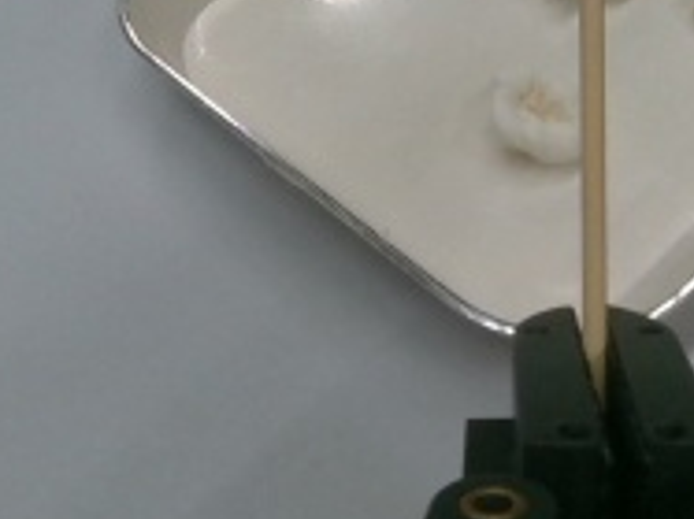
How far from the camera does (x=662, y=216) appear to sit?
16.3cm

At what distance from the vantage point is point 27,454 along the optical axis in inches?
6.30

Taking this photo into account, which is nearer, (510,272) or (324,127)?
(510,272)

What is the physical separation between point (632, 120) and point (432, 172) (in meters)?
0.047

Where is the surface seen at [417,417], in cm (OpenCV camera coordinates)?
(1.3, 3.0, 15.0)

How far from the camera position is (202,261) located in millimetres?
178

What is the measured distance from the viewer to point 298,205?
7.17 inches

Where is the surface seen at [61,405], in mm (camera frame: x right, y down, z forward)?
(-53, 29, 165)

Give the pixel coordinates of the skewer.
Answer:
[591, 109]

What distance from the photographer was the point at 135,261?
0.181 m

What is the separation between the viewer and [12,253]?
0.187 metres

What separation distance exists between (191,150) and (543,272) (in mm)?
86

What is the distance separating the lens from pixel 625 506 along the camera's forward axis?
2.93 inches

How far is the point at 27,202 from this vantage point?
0.194 m

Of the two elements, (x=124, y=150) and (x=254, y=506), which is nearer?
(x=254, y=506)

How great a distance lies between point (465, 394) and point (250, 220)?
0.205ft

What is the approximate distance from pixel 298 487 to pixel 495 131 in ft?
0.292

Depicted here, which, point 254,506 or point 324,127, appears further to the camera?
point 324,127
